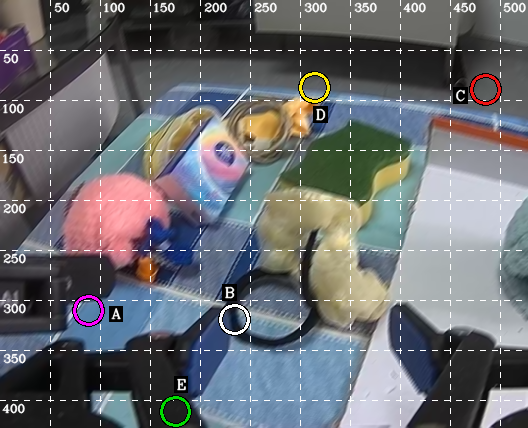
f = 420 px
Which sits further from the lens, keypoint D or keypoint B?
Probably keypoint D.
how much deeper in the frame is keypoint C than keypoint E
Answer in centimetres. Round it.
The gap is 116 centimeters.
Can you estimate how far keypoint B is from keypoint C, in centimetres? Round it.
roughly 131 centimeters
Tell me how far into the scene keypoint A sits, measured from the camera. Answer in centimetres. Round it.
Looks like 28 centimeters.
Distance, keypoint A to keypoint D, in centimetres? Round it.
115 centimeters
